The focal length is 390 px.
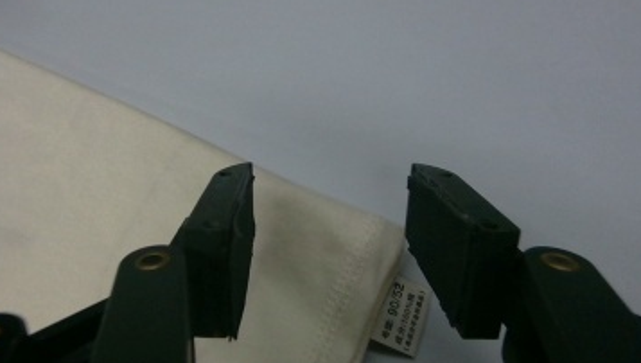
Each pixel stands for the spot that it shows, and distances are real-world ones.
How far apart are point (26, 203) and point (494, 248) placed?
14.9 cm

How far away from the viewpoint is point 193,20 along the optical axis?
0.17m

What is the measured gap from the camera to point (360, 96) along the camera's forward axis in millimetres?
149

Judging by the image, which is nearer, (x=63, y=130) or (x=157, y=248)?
(x=157, y=248)

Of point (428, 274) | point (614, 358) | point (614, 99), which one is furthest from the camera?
point (614, 99)

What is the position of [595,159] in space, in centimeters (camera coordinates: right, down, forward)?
(9.0, -0.8, 13.3)

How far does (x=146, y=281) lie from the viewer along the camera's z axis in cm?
6.0

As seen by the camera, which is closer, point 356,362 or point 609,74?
point 356,362

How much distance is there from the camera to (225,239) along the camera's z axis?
0.07 metres

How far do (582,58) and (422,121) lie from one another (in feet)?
0.22

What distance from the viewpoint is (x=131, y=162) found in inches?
5.46

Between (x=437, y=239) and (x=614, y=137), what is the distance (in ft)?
0.32

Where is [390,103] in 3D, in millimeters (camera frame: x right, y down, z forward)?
(26, -29, 147)

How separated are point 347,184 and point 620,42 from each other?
0.397ft

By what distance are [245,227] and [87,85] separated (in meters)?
0.13

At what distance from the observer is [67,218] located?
12.9cm

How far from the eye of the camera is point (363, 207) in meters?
0.13

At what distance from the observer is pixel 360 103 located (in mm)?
147

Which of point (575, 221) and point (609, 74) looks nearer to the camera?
point (575, 221)

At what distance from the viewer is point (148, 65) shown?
0.532 ft

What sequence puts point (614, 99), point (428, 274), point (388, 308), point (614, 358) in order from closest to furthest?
point (614, 358) < point (428, 274) < point (388, 308) < point (614, 99)

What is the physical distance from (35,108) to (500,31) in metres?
0.19

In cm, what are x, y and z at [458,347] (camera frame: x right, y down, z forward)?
(3.8, 4.5, 11.0)
